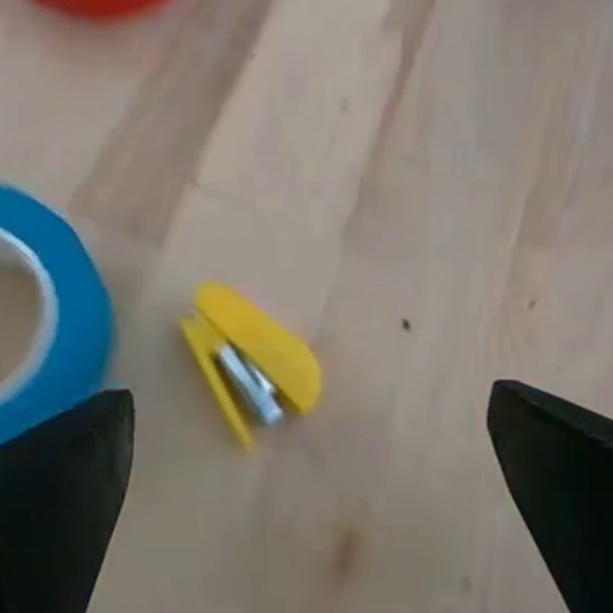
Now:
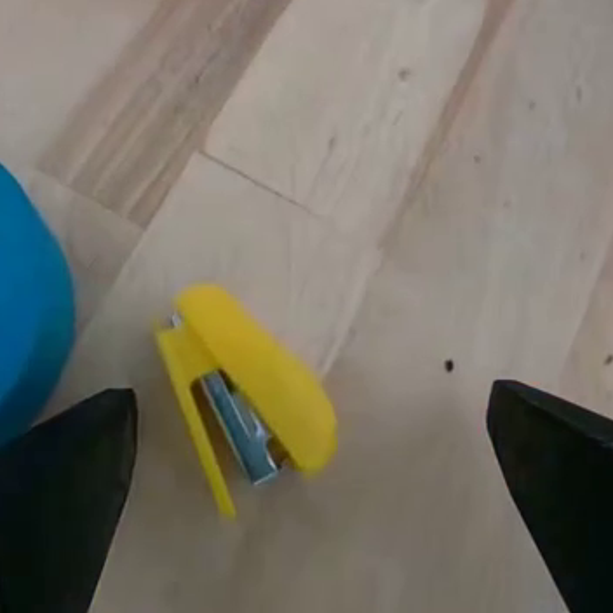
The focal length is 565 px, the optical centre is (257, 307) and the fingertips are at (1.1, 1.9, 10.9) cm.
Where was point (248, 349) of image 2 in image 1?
[251, 328]
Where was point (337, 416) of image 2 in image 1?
[323, 369]
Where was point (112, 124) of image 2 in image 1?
[123, 170]
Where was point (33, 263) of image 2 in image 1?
[88, 282]
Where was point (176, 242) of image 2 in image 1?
[186, 255]
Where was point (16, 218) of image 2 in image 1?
[72, 255]
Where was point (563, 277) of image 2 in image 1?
[488, 246]
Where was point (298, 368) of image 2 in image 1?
[291, 339]
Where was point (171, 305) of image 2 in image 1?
[189, 303]
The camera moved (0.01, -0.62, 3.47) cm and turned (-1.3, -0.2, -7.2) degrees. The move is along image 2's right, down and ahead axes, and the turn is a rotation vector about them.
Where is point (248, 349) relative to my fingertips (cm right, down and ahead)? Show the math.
Same point in image 1: (251, 328)
Lens distortion: small
Without the rotation = (251, 328) rotated by (1.3, 0.2, 7.2) degrees = (251, 314)
Shift in y = 314 − 349 = -35 px
Pixels from centre = 314 − 307 = 7 px
Depth = (focal length × move down − pixels from centre × move ahead) ÷ shift = (565 × (-0.62) − 7 × 3.47) ÷ (-35) = (-350.3 − 24.29) ÷ (-35) = -374.59 ÷ (-35) = 10.7 cm
Right of the camera = (x − centre x) × depth ÷ focal length = (248 − 257) × 10.7 ÷ 565 = -0.2 cm
Down from the camera = (y − centre y) × depth ÷ focal length = (349 − 307) × 10.7 ÷ 565 = 0.8 cm
Offset = (right, down, depth) − fingertips = (-0.2, 0.8, 10.7) − (1.1, 1.9, 10.9) = (-1.3, -1.1, -0.2) cm
Between the fingers? maybe
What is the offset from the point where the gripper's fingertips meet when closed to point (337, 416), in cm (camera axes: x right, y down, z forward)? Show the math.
Same point in image 1: (323, 369)
Lens distortion: small
Without the rotation = (323, 369) rotated by (1.3, 0.2, 7.2) degrees = (317, 364)
Shift in y = 364 − 416 = -52 px
Pixels from centre = 364 − 307 = 57 px
Depth = (focal length × move down − pixels from centre × move ahead) ÷ shift = (565 × (-0.62) − 57 × 3.47) ÷ (-52) = (-350.3 − 197.79) ÷ (-52) = -548.09 ÷ (-52) = 10.5 cm
Right of the camera = (x − centre x) × depth ÷ focal length = (337 − 257) × 10.5 ÷ 565 = 1.5 cm
Down from the camera = (y − centre y) × depth ÷ focal length = (416 − 307) × 10.5 ÷ 565 = 2.0 cm
Offset = (right, down, depth) − fingertips = (1.5, 2.0, 10.5) − (1.1, 1.9, 10.9) = (0.4, 0.1, -0.4) cm
Between the fingers? yes
